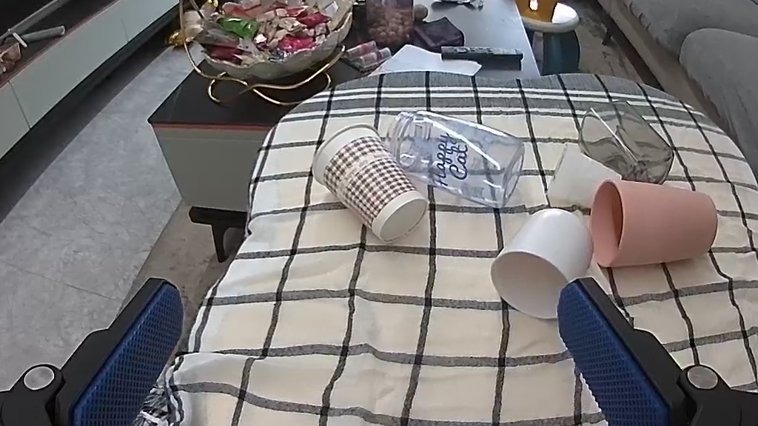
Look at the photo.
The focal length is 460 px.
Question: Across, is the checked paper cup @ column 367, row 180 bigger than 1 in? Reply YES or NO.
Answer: YES

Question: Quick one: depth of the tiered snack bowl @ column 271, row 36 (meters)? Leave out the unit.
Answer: 0.754

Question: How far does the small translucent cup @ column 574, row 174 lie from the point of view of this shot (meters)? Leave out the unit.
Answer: 0.386

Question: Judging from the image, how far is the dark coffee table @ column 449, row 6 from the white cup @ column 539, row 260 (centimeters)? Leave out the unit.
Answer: 90.9

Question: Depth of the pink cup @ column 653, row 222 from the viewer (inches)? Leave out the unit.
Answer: 12.0

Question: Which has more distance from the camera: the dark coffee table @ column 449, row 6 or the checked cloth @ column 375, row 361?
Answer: dark coffee table

